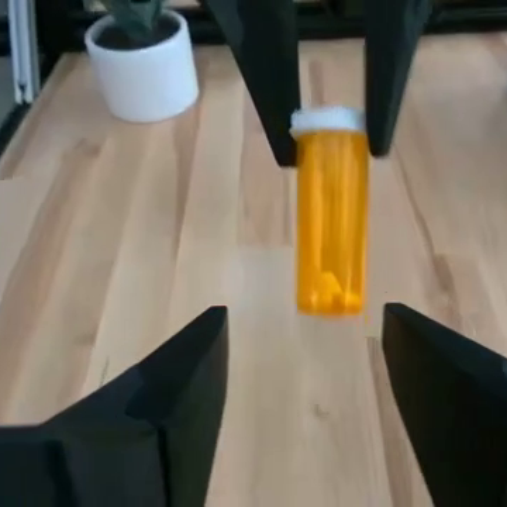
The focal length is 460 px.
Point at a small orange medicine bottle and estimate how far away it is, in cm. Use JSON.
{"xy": [326, 127], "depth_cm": 13.3}
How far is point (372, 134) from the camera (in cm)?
13.5
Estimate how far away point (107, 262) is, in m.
0.339
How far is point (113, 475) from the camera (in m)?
0.047
